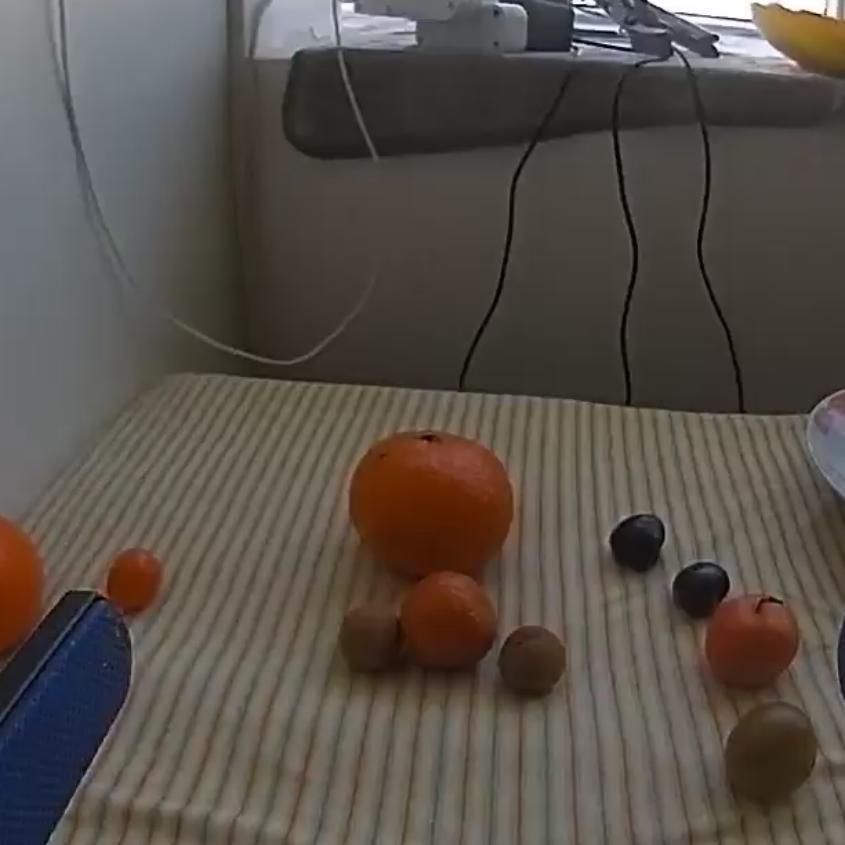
narrower than 3 inches, the tiny tangerine near column 450, row 619? yep
